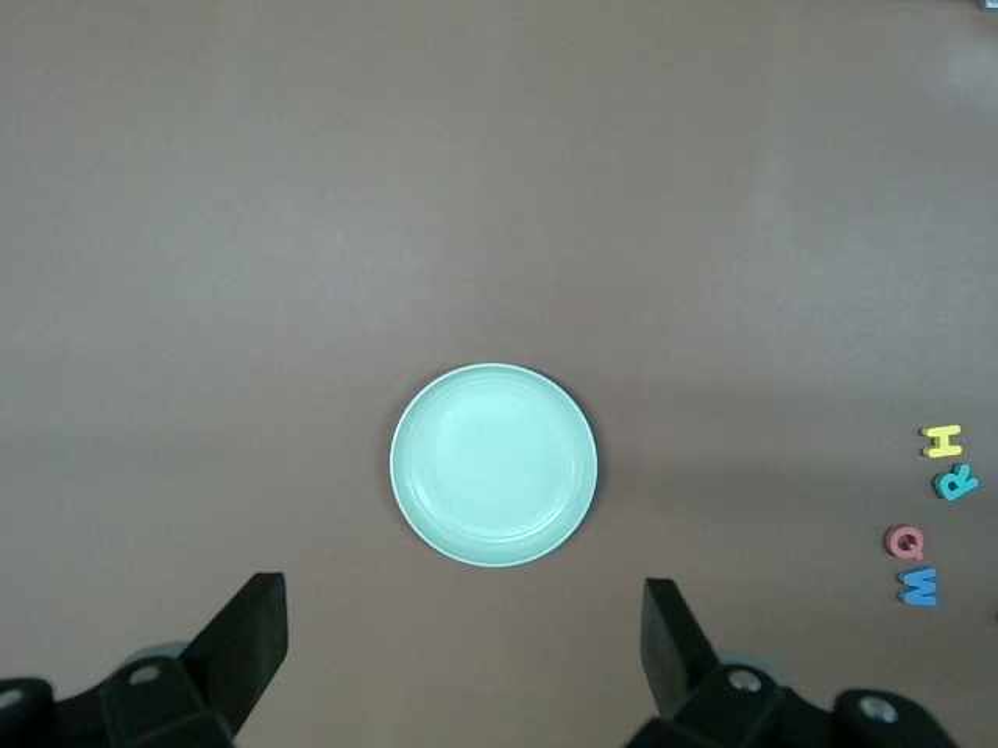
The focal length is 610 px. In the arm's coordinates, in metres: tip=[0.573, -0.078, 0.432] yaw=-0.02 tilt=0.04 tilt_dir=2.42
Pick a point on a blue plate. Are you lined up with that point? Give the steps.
Blue plate: at (493, 448)
Where the gripper would land: (508, 416)
Offset right in the image ≈ -0.015 m
Offset up in the image ≈ -0.032 m
Image right, in the arm's axes = (cos(yaw), sin(yaw)) = (cos(-0.02), sin(-0.02)) = (1.000, -0.020)
Image up, in the arm's axes = (-sin(yaw), cos(yaw)) = (0.020, 1.000)
Move = offset right × image right + offset up × image up = -0.015 × (1.000, -0.020) + (-0.032) × (0.020, 1.000) = (-0.016, -0.032) m
Target = tip + move = (0.573, -0.078) + (-0.016, -0.032) = (0.557, -0.110) m
Distance to move = √((-0.016)² + (-0.032)²) = 0.036 m
Lined up (within 0.02 m)? 0.036 ≥ 0.02, so no
